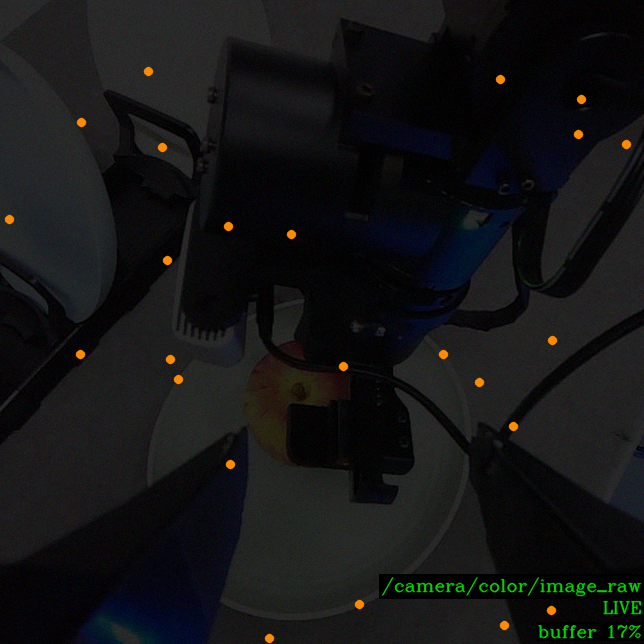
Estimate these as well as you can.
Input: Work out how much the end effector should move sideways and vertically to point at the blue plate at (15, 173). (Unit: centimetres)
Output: 25.2 left / 1.8 up
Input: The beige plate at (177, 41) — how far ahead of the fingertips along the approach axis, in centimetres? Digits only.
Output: 41.0
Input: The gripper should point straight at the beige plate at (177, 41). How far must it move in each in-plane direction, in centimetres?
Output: 14.3 left / 11.1 up
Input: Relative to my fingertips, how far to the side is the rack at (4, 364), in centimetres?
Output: 26.2 left
